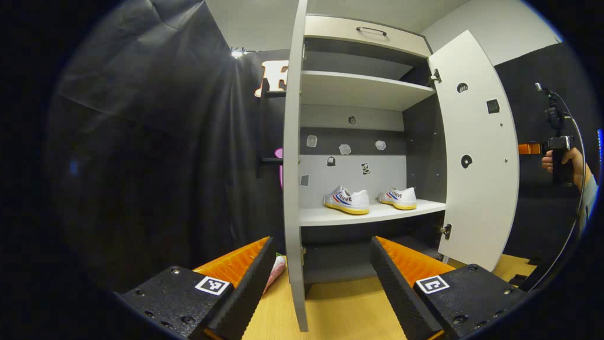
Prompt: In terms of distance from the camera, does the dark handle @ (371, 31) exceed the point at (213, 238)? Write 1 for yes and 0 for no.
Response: 0

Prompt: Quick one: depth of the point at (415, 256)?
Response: Roughly 9.9 cm.

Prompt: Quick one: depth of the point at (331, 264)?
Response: Roughly 51.4 cm.

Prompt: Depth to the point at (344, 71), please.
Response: Roughly 66.8 cm.

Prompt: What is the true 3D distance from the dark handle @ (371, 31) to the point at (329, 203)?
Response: Roughly 70.0 cm.

